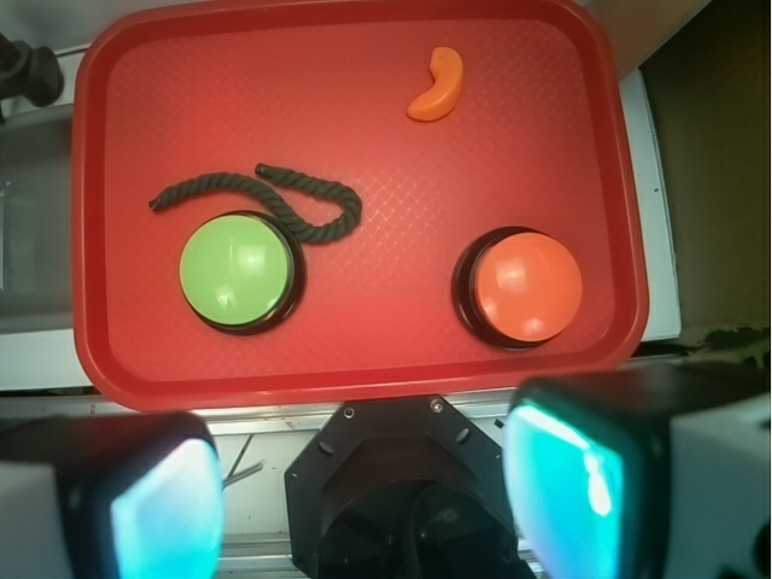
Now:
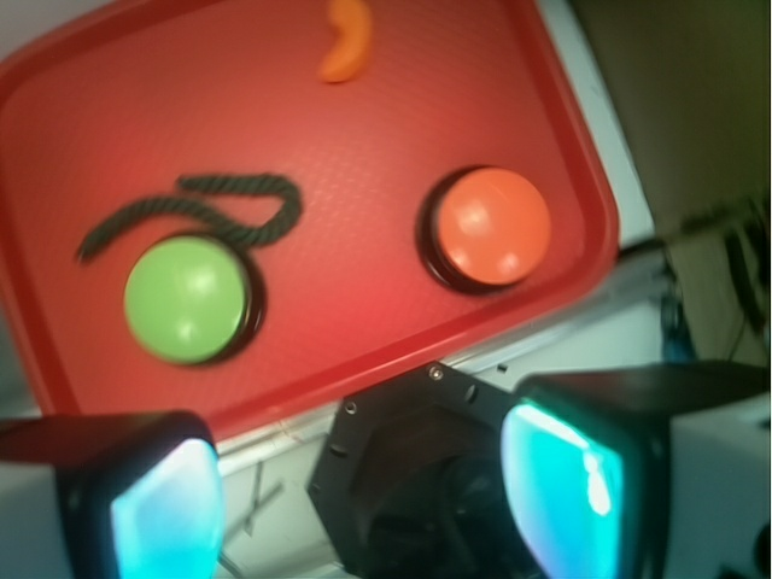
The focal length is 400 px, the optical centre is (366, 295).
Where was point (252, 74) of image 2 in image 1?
[350, 93]
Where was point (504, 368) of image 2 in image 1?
[501, 424]
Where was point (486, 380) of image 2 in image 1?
[482, 428]
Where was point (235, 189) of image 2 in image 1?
[305, 189]
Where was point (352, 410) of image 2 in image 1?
[350, 416]
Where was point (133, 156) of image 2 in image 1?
[226, 134]
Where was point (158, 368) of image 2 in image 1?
[188, 324]
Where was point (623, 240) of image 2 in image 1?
[647, 335]
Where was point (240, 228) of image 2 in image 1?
[299, 223]
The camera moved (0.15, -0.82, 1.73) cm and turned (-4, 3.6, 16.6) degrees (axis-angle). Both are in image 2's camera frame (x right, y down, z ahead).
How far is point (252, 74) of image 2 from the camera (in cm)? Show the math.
In image 1: (350, 93)
Lens distortion: small
Corrected for the turn = (350, 93) rotated by (4, -3.6, -16.6) degrees = (260, 72)
Disparity in x = 260 - 252 = 8 px, too small to triangulate
Depth by eye: about 26.5 cm
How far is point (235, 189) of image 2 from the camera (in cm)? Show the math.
In image 1: (305, 189)
Lens distortion: small
Corrected for the turn = (305, 189) rotated by (4, -3.6, -16.6) degrees = (245, 184)
Disparity in x = 245 - 235 = 10 px
Pixels from centre = 245 - 366 = -121 px
Depth = (focal length * move right - pixels from centre * move ahead) / disparity = (400 * 0.15 - (-121) * 1.73) / 10 = (60 - (-209.33)) / 10 = 269.33 / 10 = 26.9 cm
